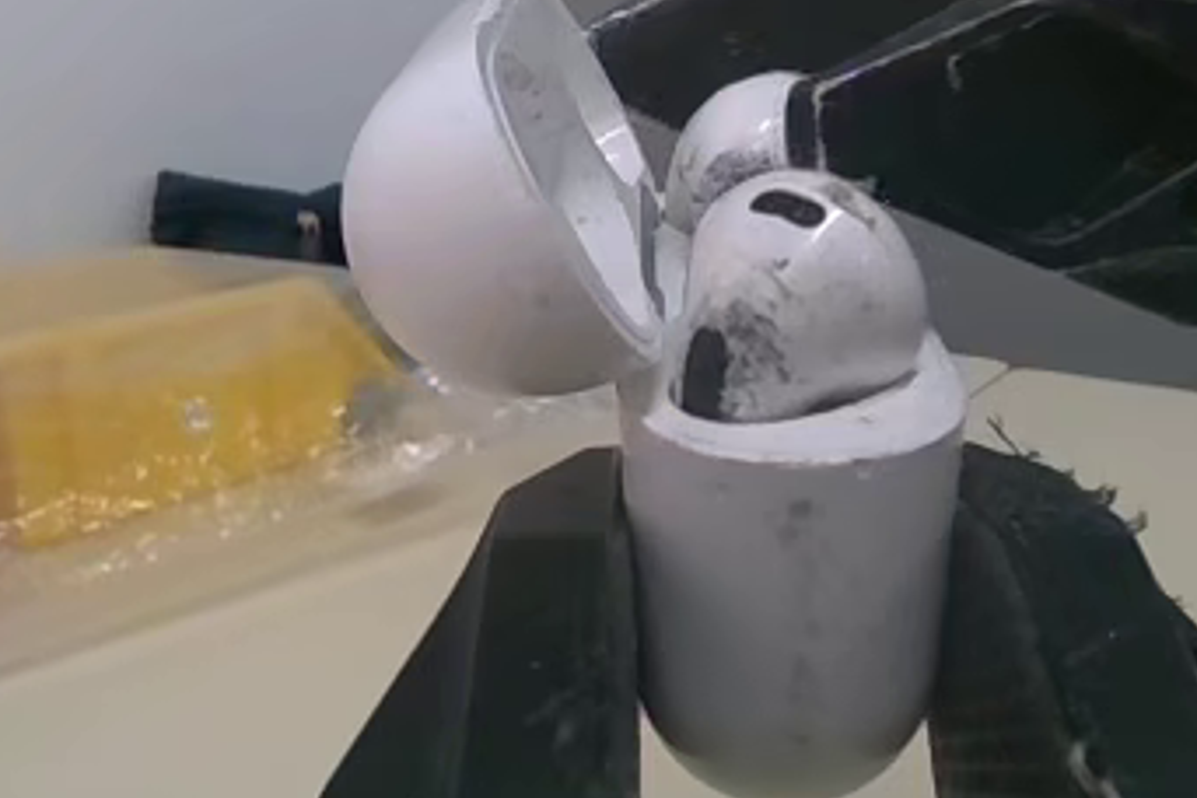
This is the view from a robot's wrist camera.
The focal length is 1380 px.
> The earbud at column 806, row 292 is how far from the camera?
around 7.2 cm
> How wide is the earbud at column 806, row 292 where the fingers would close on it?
around 1.3 cm
